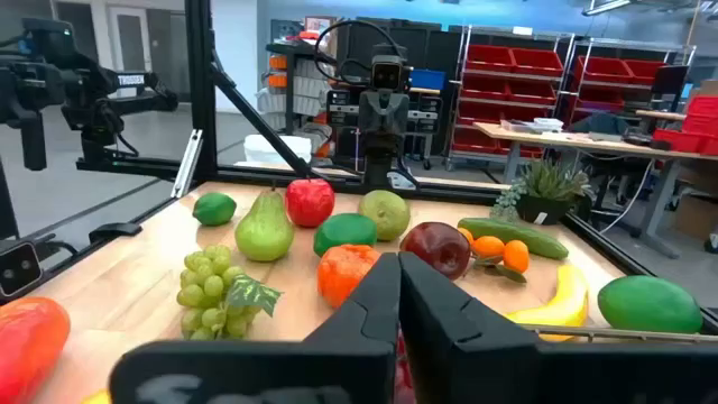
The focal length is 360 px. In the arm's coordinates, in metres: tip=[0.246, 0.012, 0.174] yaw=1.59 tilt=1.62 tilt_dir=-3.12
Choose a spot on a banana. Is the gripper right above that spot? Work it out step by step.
Banana: pixel (564, 312)
Where the gripper would land: below the picture
Offset right in the picture ≈ 0.202 m
Offset up in the picture ≈ 0.209 m
Picture right, in the arm's axes = (cos(yaw), sin(yaw)) = (cos(1.59), sin(1.59)) = (-0.019, 1.000)
Picture up, in the arm's axes = (-sin(yaw), cos(yaw)) = (-1.000, -0.019)
Move = offset right * picture right + offset up * picture up = 0.202 * (-0.019, 1.000) + 0.209 * (-1.000, -0.019) = (-0.213, 0.198) m
New position = tip + move = (0.246, 0.012) + (-0.213, 0.198) = (0.033, 0.210) m
Distance to move = sqrt((-0.213)^2 + 0.198^2) = 0.291 m
Lined up (within 0.02 m)? 0.291 >= 0.02, so no
